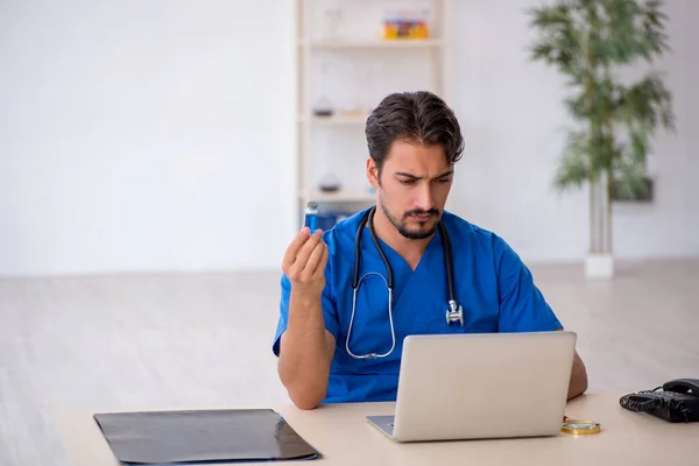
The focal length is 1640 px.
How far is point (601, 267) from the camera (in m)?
10.138
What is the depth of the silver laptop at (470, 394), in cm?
283.6
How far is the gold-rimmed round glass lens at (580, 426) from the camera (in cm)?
296.6
